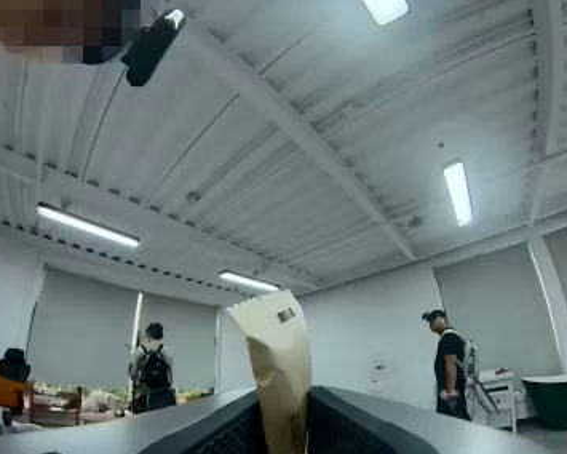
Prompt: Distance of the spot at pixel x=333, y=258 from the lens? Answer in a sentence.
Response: Along the camera's viewing axis, the spot at pixel x=333, y=258 is 3.98 meters out.

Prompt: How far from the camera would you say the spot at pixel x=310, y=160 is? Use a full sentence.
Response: The camera's distance to the spot at pixel x=310, y=160 comes out to 2.22 meters.

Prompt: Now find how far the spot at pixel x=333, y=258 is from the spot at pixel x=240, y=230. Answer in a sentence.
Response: The real-world distance between the spot at pixel x=240, y=230 and the spot at pixel x=333, y=258 is approximately 1.68 meters.

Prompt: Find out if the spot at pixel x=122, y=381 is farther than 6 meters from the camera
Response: No

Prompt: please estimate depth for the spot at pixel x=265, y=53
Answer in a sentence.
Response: The camera is separated from the spot at pixel x=265, y=53 by 1.44 meters.

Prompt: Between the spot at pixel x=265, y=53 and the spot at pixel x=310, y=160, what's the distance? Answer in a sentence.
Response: In the real scene, the spot at pixel x=265, y=53 and the spot at pixel x=310, y=160 are separated by 1.01 meters, point to point.

